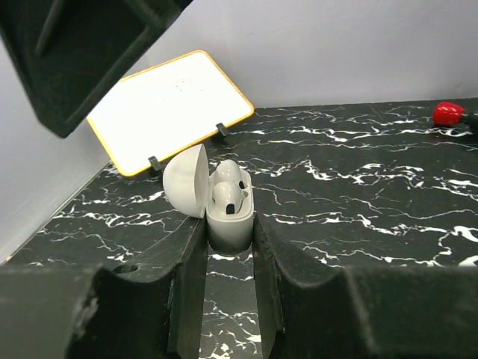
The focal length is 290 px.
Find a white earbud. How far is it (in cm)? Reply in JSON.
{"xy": [228, 196], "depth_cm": 12.4}
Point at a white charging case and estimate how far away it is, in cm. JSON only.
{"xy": [188, 182], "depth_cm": 12.0}
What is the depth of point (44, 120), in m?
0.115
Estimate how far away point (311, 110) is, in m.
0.620
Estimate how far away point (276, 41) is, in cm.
62.2
